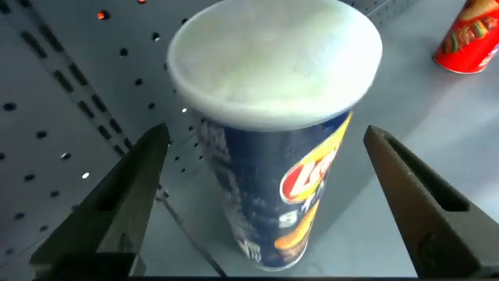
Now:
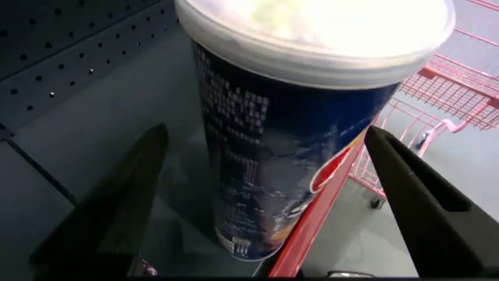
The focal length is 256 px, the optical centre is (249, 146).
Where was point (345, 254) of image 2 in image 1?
out of view
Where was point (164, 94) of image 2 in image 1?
hidden
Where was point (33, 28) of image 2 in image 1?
hidden
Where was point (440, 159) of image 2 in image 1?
out of view
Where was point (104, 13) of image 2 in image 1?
hidden
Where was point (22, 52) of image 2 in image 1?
[189, 123]
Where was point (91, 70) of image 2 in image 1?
hidden
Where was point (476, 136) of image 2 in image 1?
out of view
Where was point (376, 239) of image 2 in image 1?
out of view
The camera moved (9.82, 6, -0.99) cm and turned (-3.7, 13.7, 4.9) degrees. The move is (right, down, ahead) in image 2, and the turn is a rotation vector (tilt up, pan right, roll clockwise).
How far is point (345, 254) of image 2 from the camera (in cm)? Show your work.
In image 1: out of view, so can't triangulate
Depth by eye ≈ 112.6 cm
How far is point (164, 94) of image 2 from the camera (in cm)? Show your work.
In image 1: hidden, so can't triangulate
Depth by eye ≈ 31.9 cm
